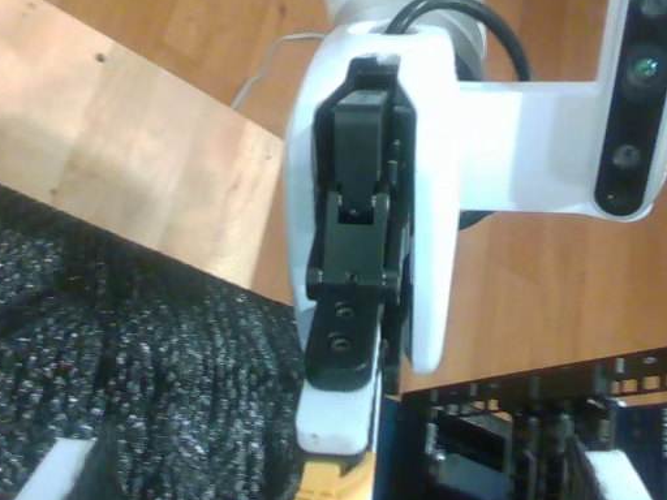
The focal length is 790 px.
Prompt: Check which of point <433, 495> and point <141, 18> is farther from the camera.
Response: point <141, 18>

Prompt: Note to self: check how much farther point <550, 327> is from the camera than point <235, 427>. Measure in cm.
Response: 158.8 cm

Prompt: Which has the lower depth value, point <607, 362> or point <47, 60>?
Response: point <607, 362>

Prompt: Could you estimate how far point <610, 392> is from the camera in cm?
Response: 53.0 cm

